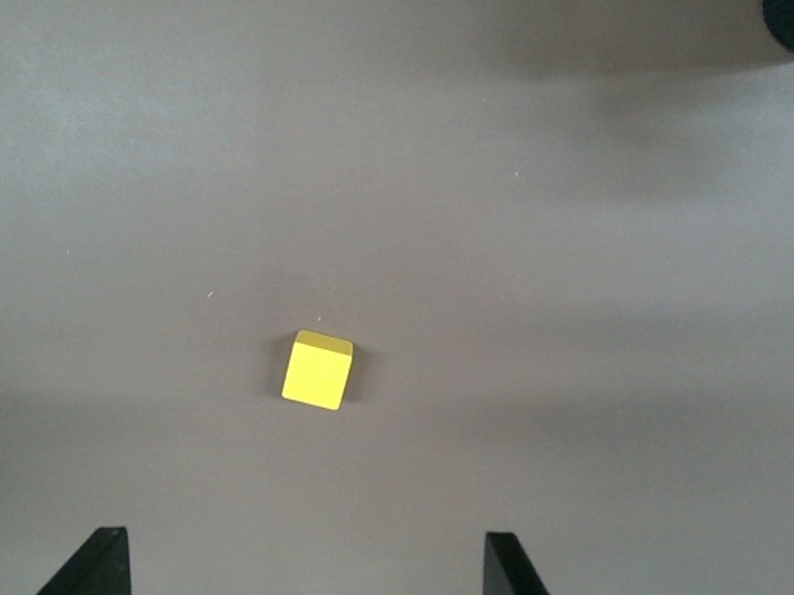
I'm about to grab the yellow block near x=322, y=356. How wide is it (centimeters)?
5.1
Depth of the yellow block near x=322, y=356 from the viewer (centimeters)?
50.3
